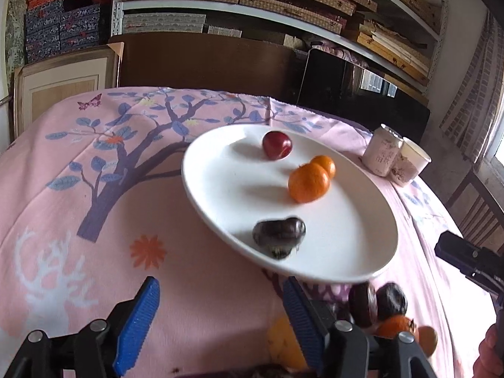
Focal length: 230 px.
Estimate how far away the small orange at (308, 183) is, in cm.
24.2
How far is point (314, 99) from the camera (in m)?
0.93
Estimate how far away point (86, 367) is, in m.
0.05
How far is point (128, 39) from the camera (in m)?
0.74
